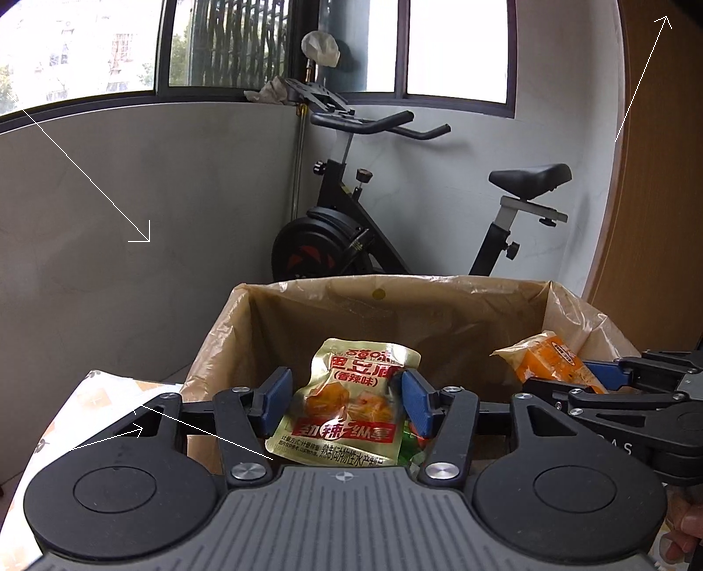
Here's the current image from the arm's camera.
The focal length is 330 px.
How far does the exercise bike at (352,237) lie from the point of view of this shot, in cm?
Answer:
approximately 110.9cm
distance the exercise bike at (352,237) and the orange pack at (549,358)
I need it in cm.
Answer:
approximately 96.1cm
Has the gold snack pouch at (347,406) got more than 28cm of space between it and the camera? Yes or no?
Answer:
no
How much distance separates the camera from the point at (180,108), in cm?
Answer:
approximately 84.8cm
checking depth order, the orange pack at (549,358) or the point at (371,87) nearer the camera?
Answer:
the orange pack at (549,358)
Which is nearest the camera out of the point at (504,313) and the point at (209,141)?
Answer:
the point at (504,313)
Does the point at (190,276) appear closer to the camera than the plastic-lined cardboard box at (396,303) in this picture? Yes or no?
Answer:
no
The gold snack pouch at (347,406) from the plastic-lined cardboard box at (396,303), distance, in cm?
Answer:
approximately 14.6cm
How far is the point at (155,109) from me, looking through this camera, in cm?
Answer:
approximately 77.0cm
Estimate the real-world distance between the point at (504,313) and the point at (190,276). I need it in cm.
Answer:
approximately 111.2cm
